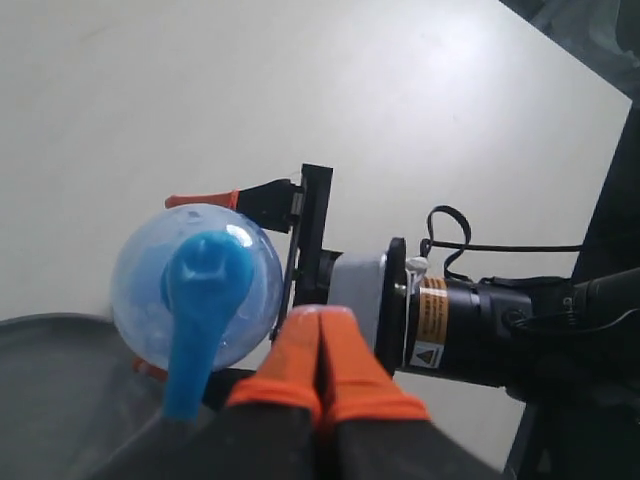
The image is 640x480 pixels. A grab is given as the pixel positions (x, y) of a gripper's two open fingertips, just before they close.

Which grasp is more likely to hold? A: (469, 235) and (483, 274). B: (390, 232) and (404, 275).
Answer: A

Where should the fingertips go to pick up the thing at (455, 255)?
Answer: [[459, 238], [476, 268]]

